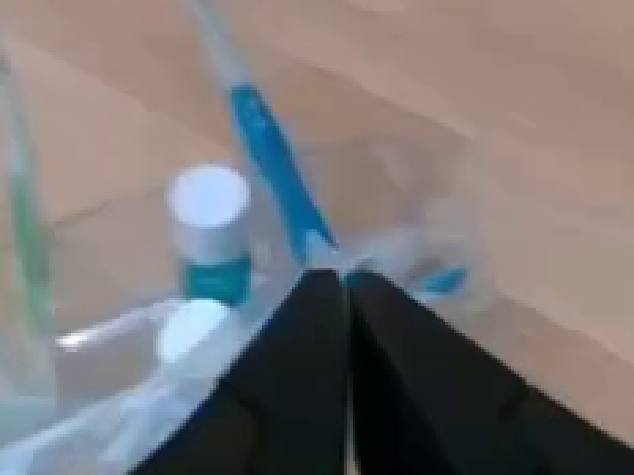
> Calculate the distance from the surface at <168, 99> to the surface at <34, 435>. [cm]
I get 14.5cm.
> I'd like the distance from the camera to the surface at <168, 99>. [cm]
37.3cm from the camera.
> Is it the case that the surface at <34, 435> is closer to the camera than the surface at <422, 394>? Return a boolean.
False
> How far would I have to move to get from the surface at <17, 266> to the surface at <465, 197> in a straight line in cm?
Around 18.4cm.
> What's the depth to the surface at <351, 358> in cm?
The surface at <351, 358> sits about 8.8cm away.
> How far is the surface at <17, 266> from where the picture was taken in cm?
Roughly 36.3cm.
